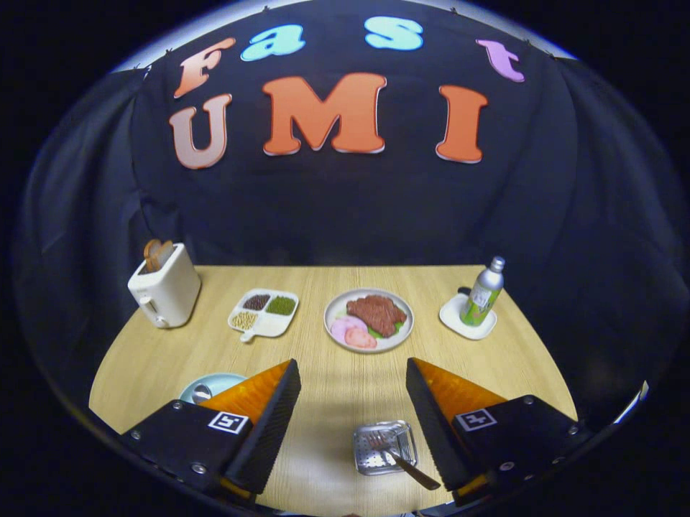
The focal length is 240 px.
Distance from the wooden table near (x=333, y=359) to the white divided tray near (x=264, y=314), in cm?
Answer:
22.4 cm
How far apart are the small white coaster near (x=455, y=315) and the white toaster near (x=166, y=293) in real space, point to point, in cm?
Answer:
71.9 cm
distance from camera to the spot at pixel (x=403, y=261), in cm?
Answer:
80.5 cm
Measure the straight-line distance from the spot at pixel (x=507, y=309) to the light blue plate near (x=212, y=387). (in cm)
Answer:
76.0 cm
i need the depth for the light blue plate near (x=212, y=387)
(in cm)
Answer:
33.4 cm
What is the true 3D distance from the spot at pixel (x=342, y=131) to the spot at pixel (x=403, y=261), in cm?
Answer:
52.9 cm
